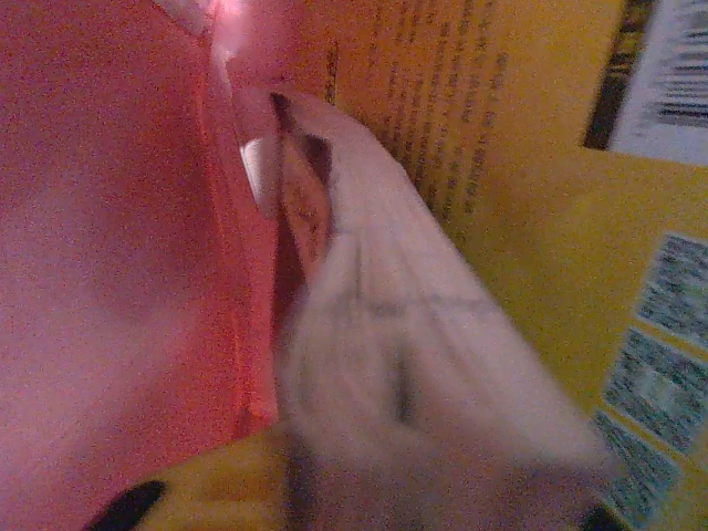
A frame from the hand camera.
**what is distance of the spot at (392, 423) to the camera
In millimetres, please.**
It's about 67 millimetres away.

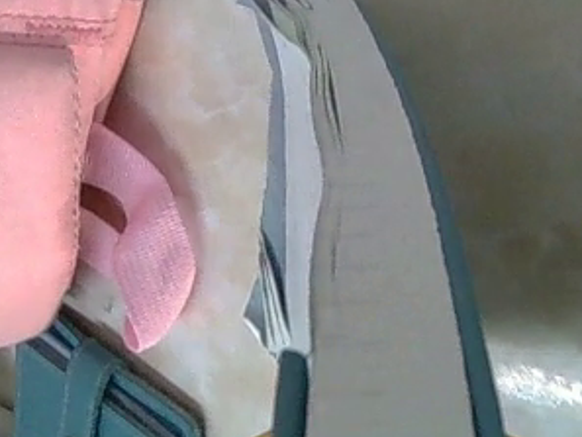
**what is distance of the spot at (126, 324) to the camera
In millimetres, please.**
It's about 270 millimetres away.

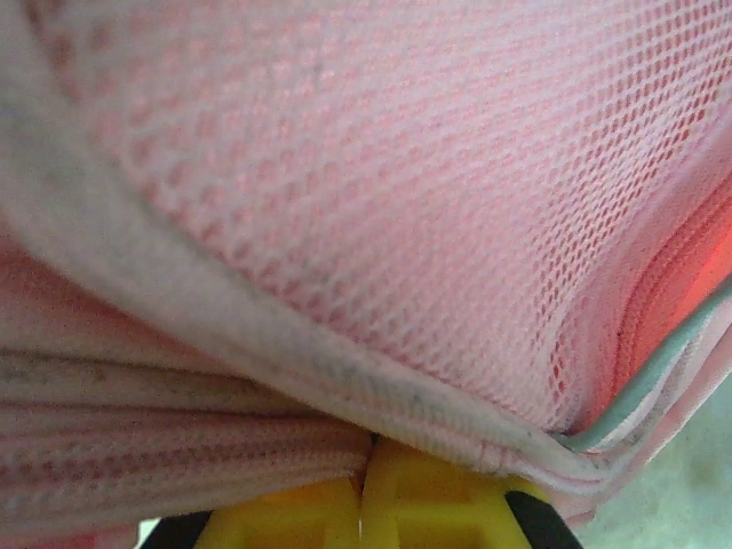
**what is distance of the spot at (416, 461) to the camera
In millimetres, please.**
It's about 72 millimetres away.

